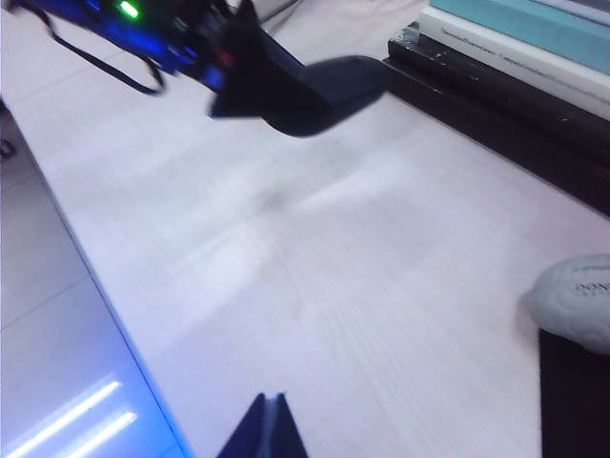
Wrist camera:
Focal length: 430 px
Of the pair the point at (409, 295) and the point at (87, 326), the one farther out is the point at (87, 326).
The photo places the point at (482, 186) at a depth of 0.358 m.
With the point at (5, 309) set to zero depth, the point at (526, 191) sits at -0.933 m.
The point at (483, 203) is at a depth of 0.347 m.
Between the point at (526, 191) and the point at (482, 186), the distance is 0.033 m.
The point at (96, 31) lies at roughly 0.262 m from the camera.
